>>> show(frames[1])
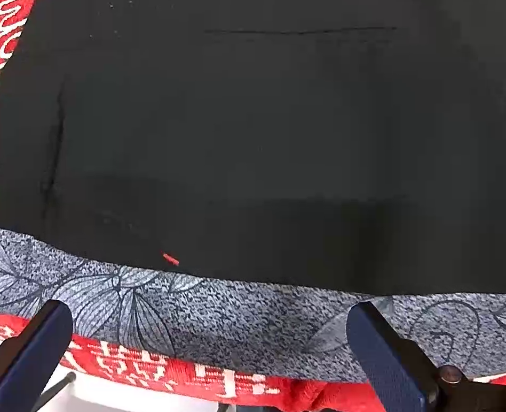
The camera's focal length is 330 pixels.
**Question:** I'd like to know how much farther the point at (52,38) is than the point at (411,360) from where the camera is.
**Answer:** Something like 0.097m.

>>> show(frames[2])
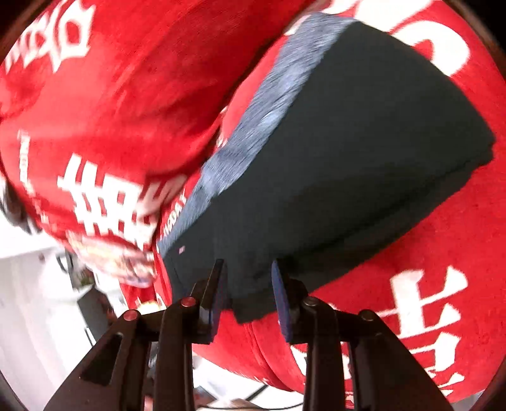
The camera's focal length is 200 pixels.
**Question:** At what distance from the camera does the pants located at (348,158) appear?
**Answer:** I'd estimate 0.117m.

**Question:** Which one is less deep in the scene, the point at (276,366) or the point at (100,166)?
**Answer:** It looks like the point at (276,366) is nearer.

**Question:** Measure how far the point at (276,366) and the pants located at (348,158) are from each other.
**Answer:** About 0.306m apart.

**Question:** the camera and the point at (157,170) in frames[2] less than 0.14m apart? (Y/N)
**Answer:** N

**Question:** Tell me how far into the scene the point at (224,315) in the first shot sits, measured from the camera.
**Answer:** Looks like 0.165m.

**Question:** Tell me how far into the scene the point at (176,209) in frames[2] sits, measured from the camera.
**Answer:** Looks like 0.447m.

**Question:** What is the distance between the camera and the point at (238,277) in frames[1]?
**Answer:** 0.165m or so.

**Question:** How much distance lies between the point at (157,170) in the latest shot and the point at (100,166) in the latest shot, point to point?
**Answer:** Roughly 0.124m in a straight line.

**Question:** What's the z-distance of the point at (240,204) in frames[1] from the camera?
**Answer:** Around 0.163m.

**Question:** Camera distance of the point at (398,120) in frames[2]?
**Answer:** Approximately 0.086m.

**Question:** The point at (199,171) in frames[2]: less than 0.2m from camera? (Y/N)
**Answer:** N

